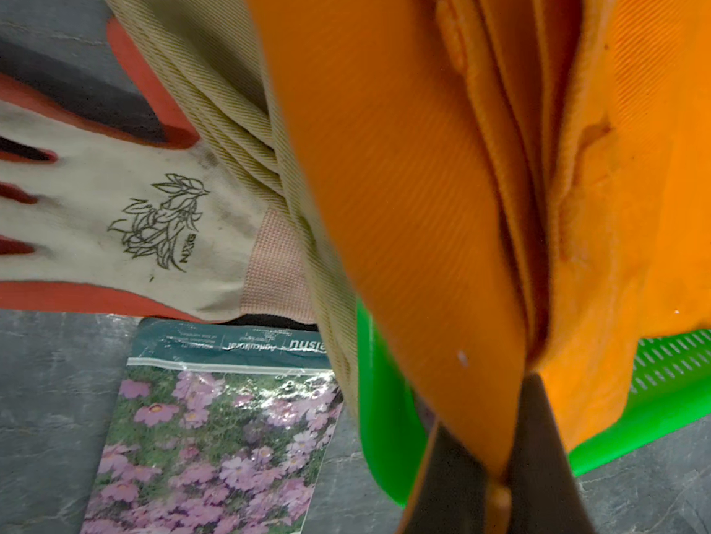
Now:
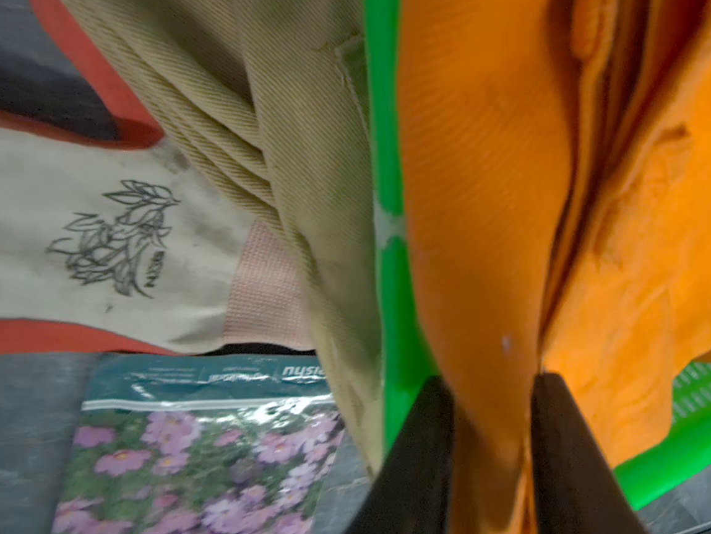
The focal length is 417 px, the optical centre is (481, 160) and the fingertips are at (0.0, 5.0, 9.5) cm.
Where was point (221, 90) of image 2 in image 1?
[244, 101]
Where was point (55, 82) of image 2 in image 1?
[121, 98]
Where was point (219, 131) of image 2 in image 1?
[241, 133]
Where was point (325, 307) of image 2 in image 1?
[323, 283]
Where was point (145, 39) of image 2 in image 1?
[188, 63]
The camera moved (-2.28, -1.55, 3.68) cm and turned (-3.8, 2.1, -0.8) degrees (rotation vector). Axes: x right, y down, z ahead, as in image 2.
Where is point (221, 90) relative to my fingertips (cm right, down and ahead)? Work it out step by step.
Match in image 1: (244, 101)
Lens distortion: small
Corrected for the turn = (244, 101) rotated by (3.8, -2.1, 0.8) degrees = (221, 67)
Disparity in y = 67 − 90 = -23 px
Pixels from centre = 67 − 160 = -93 px
Depth = (focal length × move down − pixels from centre × move ahead) ÷ disparity = (417 × (-1.55) − (-93) × 3.68) ÷ (-23) = (-646.35 − (-342.24)) ÷ (-23) = -304.11 ÷ (-23) = 13.2 cm
Right of the camera = (x − centre x) × depth ÷ focal length = (221 − 481) × 13.2 ÷ 417 = -8.2 cm
Down from the camera = (y − centre y) × depth ÷ focal length = (90 − 160) × 13.2 ÷ 417 = -2.2 cm
Offset = (right, down, depth) − fingertips = (-8.2, -2.2, 13.2) − (0.0, 5.0, 9.5) = (-8.2, -7.2, 3.7) cm
Between the fingers? no
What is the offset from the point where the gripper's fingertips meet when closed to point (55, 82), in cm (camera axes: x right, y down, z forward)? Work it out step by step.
Match in image 1: (121, 98)
Lens distortion: small
Corrected for the turn = (121, 98) rotated by (3.8, -2.1, 0.8) degrees = (90, 61)
Disparity in x = 90 − 55 = 35 px
Pixels from centre = 90 − 481 = -391 px
Depth = (focal length × move right − pixels from centre × move ahead) ÷ disparity = (417 × (-2.28) − (-391) × 3.68) ÷ 35 = (-950.76 − (-1438.88)) ÷ 35 = 488.12 ÷ 35 = 13.9 cm
Right of the camera ≈ -14.3 cm
Down from the camera ≈ -2.5 cm
Offset = (right, down, depth) − fingertips = (-14.3, -2.5, 13.9) − (0.0, 5.0, 9.5) = (-14.3, -7.5, 4.4) cm
Between the fingers? no
